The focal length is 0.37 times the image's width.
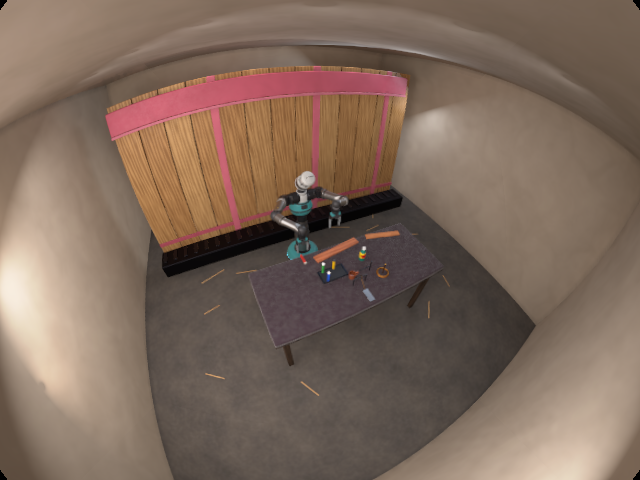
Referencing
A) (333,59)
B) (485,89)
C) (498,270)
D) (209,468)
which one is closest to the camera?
(209,468)

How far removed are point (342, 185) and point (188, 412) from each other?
3.605 meters

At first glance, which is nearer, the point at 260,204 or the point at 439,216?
the point at 260,204

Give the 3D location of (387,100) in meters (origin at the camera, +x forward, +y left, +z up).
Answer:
(2.891, -0.962, 1.989)

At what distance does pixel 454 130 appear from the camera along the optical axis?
113.12 inches

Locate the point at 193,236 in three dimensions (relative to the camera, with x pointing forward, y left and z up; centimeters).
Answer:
(295.9, 174.5, 4.8)

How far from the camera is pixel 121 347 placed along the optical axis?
154.4 centimetres

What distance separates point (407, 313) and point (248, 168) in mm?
2592

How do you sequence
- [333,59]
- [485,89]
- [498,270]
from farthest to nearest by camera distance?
[333,59] > [498,270] > [485,89]

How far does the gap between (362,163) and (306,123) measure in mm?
1185

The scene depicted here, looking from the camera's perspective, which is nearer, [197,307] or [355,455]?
[355,455]

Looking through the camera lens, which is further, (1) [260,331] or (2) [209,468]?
(1) [260,331]

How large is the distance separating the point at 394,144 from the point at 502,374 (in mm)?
3615

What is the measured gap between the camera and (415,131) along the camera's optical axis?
3585 millimetres

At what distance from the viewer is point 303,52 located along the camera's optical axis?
9.732ft

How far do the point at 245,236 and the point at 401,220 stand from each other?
2506mm

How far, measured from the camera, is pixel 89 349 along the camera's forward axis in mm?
1068

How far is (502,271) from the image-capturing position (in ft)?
9.077

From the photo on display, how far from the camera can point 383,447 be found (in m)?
1.503

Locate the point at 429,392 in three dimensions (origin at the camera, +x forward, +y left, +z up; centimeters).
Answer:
(186.9, -110.2, -153.4)

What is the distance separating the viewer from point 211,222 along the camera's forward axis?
298.0 cm

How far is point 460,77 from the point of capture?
93.39 inches

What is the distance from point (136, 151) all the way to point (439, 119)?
13.490ft
